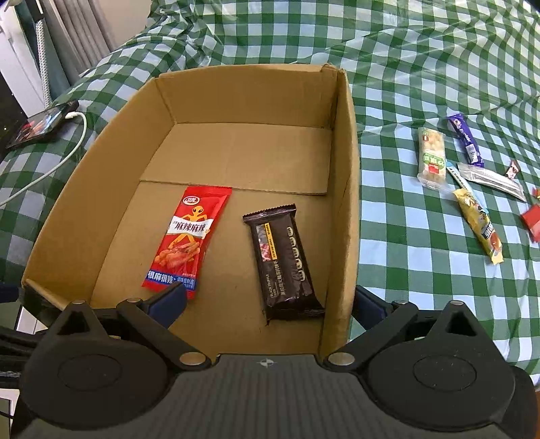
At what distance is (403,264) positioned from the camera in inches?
9.97

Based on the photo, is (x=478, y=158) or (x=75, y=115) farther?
(x=478, y=158)

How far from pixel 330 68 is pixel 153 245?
0.988 feet

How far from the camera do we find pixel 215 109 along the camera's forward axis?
1.159ft

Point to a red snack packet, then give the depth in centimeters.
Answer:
[187,236], 25.9 centimeters

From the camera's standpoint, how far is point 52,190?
22.5 cm

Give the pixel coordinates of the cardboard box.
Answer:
(344,189)

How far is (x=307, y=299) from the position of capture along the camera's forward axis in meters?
0.207

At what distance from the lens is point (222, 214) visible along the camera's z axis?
0.927 ft

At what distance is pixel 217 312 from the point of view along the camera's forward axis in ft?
0.738

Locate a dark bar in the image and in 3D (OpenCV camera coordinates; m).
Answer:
[284, 263], at (0.015, 0.034, 0.225)

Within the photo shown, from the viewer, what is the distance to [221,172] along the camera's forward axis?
1.041ft

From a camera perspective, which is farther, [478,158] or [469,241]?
[478,158]

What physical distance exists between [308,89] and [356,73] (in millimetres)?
202

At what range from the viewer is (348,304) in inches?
4.43

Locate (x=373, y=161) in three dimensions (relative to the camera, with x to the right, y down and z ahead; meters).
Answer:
(0.156, -0.095, 0.340)

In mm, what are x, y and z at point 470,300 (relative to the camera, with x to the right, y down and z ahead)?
(234, 85, 212)

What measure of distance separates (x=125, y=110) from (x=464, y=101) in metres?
0.623

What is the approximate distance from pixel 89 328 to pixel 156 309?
0.037 m

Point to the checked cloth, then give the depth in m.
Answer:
(422, 68), 0.369 m

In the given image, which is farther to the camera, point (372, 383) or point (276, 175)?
point (276, 175)
